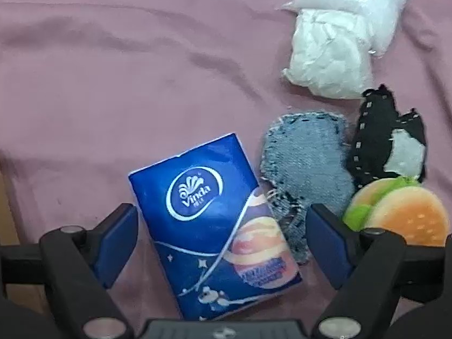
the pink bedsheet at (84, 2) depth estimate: 9.0 inches
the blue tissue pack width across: 2.0 inches
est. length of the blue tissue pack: 2.8 inches
